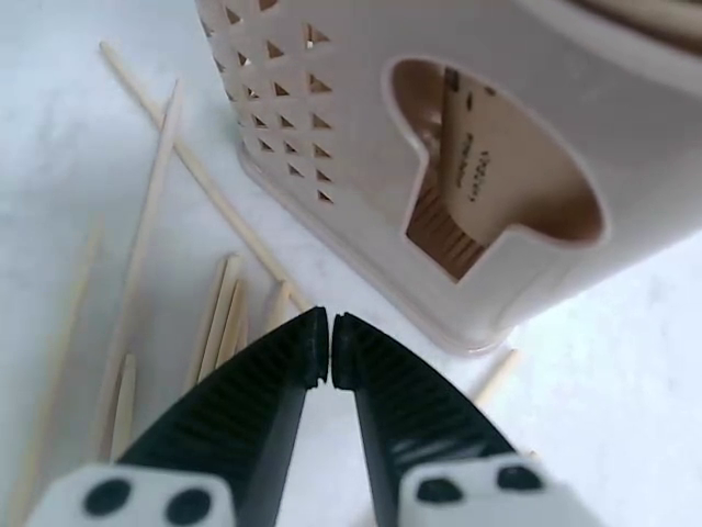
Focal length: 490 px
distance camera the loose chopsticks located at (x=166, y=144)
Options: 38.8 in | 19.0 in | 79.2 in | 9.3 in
9.3 in
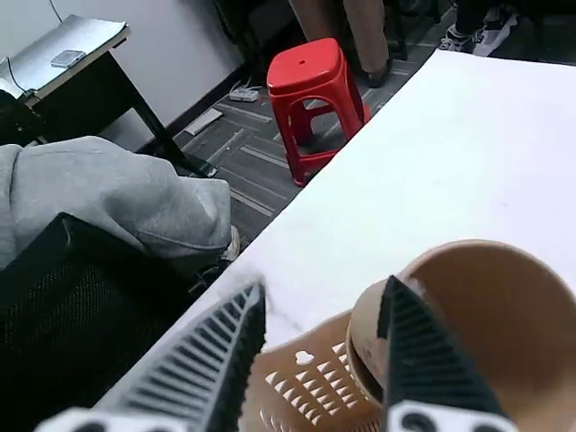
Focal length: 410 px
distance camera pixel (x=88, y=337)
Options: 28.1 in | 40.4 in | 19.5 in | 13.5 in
19.5 in
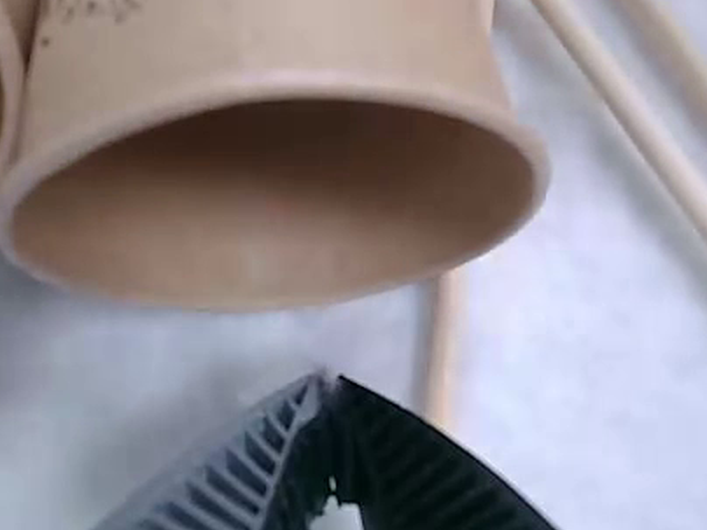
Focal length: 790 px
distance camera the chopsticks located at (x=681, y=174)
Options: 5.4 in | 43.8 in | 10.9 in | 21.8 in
5.4 in
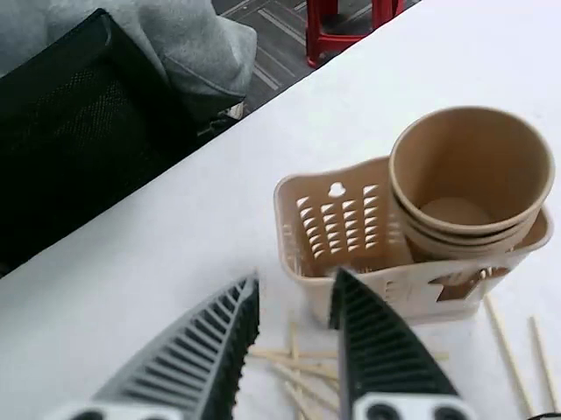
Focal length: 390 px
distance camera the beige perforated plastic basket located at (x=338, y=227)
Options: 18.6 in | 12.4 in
12.4 in
